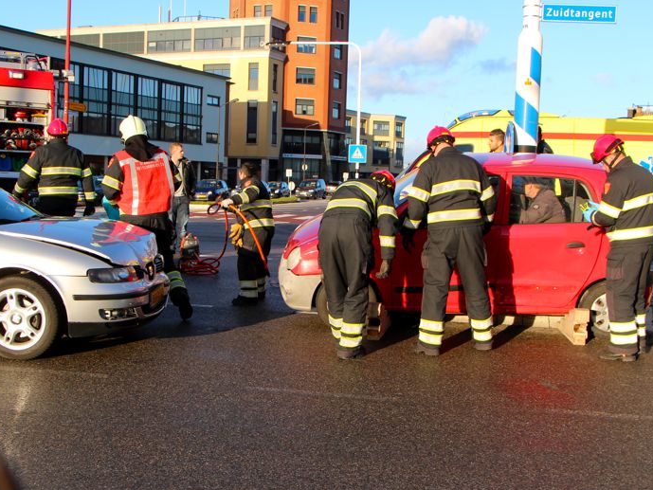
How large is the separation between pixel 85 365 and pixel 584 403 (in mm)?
3731

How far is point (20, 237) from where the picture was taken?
21.3 ft

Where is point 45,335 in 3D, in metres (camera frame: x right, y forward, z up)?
(-2.19, 6.32, -0.70)

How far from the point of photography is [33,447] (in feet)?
14.8

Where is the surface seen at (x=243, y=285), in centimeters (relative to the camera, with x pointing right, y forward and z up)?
(-96, 939, -47)

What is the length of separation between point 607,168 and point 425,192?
185 centimetres

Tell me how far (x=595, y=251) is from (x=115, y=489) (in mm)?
5183

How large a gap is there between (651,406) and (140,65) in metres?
58.8

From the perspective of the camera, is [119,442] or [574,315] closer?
[119,442]

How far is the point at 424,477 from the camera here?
14.0ft

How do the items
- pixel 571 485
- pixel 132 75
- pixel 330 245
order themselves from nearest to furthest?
pixel 571 485 < pixel 330 245 < pixel 132 75

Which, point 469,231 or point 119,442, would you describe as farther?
point 469,231

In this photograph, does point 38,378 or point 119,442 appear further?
point 38,378

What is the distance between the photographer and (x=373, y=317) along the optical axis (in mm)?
7638

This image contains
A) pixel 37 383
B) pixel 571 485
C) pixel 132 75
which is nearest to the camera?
pixel 571 485

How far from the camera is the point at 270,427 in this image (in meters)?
4.97

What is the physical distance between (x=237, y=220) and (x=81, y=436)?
5805 millimetres

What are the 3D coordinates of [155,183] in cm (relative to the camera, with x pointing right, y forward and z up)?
(-171, 819, 62)

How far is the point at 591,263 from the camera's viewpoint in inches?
300

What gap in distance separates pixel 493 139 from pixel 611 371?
597cm

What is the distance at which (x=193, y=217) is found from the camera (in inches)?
1045

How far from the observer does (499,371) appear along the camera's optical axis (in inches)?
260

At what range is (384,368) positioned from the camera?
21.7 ft
